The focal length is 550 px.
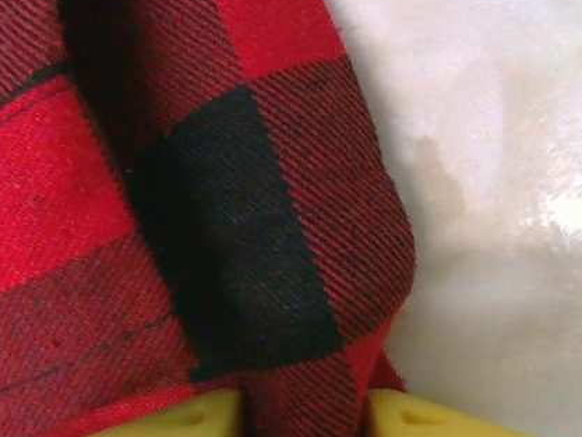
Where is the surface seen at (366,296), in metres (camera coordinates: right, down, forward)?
(0.011, 0.011, 0.077)

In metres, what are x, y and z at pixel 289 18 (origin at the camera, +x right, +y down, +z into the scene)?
(0.000, -0.029, 0.078)

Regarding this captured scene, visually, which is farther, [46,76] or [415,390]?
[415,390]

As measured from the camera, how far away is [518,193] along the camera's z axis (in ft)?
0.28

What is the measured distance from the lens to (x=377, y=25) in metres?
0.09

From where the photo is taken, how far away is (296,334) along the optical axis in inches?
2.99

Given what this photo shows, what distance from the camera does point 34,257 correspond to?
7.2 centimetres

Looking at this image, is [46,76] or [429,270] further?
[429,270]

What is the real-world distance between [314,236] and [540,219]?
3.7 centimetres

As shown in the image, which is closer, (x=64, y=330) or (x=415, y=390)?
(x=64, y=330)

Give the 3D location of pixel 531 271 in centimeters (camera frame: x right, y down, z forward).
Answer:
(3.8, 0.8, 8.6)

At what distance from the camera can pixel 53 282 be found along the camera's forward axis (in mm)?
72

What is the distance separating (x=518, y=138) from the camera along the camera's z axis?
84 mm

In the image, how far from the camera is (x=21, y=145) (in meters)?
0.07

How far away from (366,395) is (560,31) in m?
0.06

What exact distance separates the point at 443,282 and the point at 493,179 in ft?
0.06

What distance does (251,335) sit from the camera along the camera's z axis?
0.08m

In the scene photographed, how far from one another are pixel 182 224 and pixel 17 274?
0.90 inches

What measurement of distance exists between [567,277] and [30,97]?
0.269ft

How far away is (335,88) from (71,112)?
1.43 inches

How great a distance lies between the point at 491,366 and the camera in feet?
0.30
